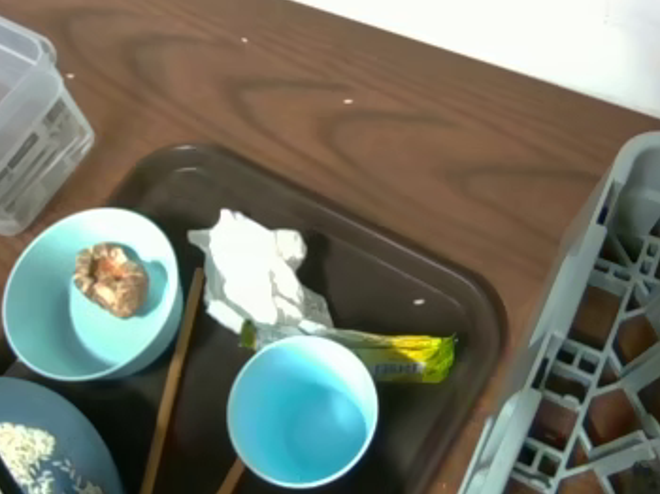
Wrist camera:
| the small light-blue bowl seen at (72, 340) real width | 116 mm |
| dist the small light-blue bowl seen at (72, 340) to the wooden chopstick seen at (197, 278) | 96 mm |
